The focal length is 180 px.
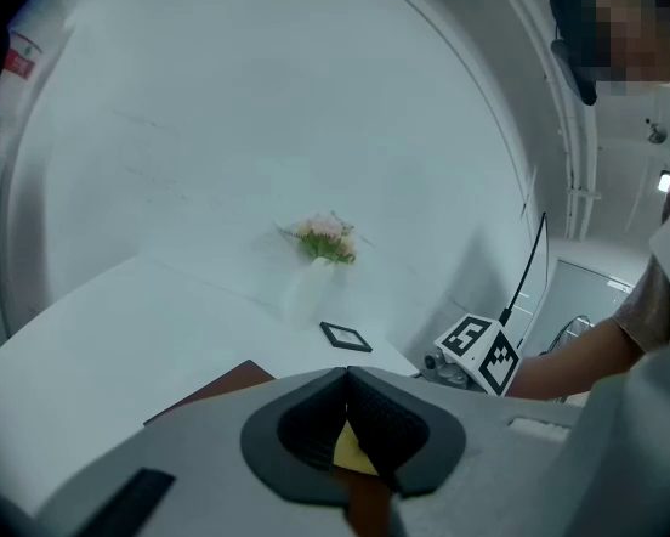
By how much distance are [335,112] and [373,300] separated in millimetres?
642

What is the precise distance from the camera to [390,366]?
1.741 ft

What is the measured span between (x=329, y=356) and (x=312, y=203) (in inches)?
16.10

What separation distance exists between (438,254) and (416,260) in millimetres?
150

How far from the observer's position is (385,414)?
6.6cm

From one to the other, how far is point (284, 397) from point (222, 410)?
0.025 meters

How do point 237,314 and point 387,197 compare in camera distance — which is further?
point 387,197

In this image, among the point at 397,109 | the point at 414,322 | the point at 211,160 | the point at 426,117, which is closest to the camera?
the point at 211,160

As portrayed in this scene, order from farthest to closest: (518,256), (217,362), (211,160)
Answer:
(518,256)
(211,160)
(217,362)

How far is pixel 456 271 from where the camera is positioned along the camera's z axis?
882mm

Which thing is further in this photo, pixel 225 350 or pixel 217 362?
pixel 225 350

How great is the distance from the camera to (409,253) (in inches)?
27.15

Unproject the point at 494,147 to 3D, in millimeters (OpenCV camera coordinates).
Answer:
(961, -754, 767)

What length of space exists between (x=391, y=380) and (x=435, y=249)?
801mm

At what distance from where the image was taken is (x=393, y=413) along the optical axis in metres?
0.061

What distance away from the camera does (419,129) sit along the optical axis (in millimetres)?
548

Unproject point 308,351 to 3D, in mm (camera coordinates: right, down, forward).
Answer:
(-64, 199, 415)

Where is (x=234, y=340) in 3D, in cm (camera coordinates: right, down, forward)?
(-19.3, 13.7, 31.6)

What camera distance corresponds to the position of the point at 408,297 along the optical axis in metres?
0.765

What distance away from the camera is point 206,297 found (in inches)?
15.42

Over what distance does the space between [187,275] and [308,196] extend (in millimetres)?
386

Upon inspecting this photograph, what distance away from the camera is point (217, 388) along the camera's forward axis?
162mm

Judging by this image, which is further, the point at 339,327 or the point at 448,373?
the point at 339,327
